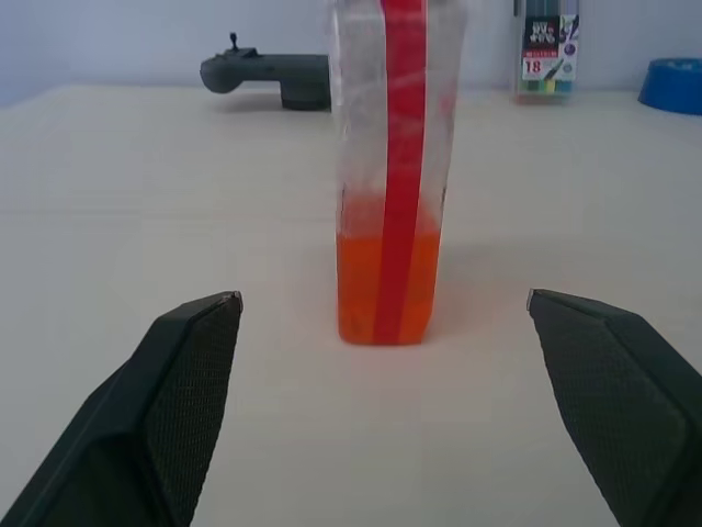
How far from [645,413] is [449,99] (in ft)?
0.363

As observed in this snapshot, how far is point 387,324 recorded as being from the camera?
0.190 meters

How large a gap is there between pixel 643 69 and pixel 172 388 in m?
0.732

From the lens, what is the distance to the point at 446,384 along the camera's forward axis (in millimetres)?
178

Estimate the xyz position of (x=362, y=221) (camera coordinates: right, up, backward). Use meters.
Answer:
(0.004, 0.017, -0.163)

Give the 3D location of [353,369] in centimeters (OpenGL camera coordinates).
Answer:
(0.1, -4.4, -18.5)

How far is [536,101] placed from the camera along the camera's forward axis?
0.551 metres

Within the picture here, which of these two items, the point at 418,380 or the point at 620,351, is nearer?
the point at 620,351

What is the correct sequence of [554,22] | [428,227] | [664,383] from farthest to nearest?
[554,22], [428,227], [664,383]

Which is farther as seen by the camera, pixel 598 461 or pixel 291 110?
pixel 291 110

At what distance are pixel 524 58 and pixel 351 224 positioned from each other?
47.1 centimetres

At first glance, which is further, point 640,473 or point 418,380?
point 418,380

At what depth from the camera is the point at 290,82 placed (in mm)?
485

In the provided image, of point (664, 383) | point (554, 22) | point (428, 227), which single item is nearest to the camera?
point (664, 383)

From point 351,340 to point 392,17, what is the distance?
129mm

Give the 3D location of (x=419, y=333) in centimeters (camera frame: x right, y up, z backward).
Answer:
(3.1, -3.0, -19.4)

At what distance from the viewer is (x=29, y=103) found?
552mm

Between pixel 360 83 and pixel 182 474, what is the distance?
120 millimetres

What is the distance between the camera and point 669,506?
60 millimetres

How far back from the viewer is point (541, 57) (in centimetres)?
51.4

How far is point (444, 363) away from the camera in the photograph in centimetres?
18.7

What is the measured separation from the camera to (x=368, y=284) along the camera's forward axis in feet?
0.584

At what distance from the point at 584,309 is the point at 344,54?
0.103 meters
